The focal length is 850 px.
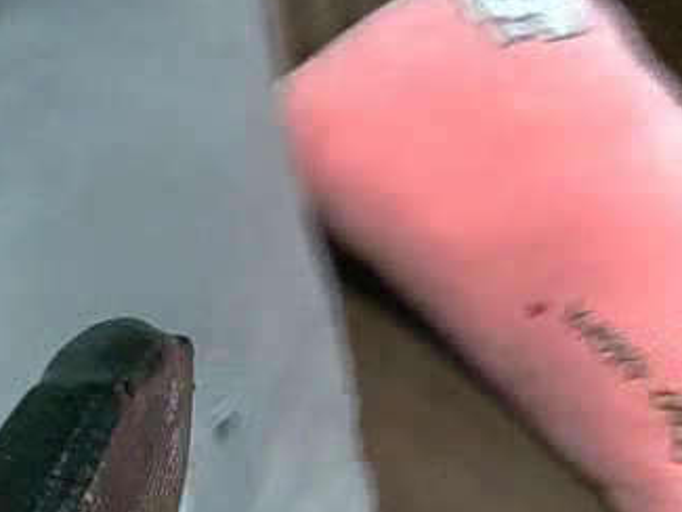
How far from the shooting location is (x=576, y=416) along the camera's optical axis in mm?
481

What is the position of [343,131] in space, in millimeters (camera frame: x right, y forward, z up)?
(2, 517, 74)

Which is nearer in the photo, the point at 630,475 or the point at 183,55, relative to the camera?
the point at 183,55

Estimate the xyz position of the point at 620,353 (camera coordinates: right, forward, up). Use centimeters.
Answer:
(15.6, 46.6, -5.5)

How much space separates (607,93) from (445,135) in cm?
9.9

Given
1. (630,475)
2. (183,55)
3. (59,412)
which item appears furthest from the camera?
(630,475)

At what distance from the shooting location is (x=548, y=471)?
490 millimetres

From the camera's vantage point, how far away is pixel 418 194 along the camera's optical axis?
0.51 m

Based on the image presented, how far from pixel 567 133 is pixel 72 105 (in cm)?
27.9

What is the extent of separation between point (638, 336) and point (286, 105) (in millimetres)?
247

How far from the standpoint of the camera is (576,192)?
0.48 meters

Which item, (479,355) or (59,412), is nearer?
(59,412)

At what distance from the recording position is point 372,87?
51.3 centimetres

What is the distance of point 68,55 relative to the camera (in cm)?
36.2

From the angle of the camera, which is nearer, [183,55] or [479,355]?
[183,55]

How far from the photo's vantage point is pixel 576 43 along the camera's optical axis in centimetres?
50.9

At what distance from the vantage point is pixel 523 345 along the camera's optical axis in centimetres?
48.9

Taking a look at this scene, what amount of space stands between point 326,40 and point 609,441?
1.016 ft

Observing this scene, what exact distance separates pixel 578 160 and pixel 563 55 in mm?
67

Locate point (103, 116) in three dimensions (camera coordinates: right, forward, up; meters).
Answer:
(-0.097, 0.357, 0.057)

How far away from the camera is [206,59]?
0.39m

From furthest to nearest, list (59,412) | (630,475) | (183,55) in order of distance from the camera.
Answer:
(630,475)
(183,55)
(59,412)
